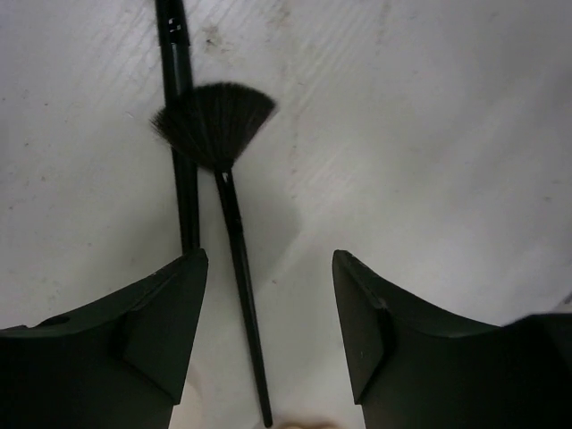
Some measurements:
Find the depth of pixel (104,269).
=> The camera depth at pixel (104,269) is 6.4 inches.
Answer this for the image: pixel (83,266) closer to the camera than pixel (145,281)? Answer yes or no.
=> No
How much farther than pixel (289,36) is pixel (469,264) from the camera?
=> How much farther pixel (469,264) is than pixel (289,36) from the camera: 2.4 inches.
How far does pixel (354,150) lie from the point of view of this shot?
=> The distance from the camera to pixel (354,150) is 6.7 inches.
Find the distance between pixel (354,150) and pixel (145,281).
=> In the real scene, pixel (354,150) and pixel (145,281) are separated by 4.5 inches, point to point.
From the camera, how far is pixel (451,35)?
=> From the lens, pixel (451,35) is about 6.4 inches away.
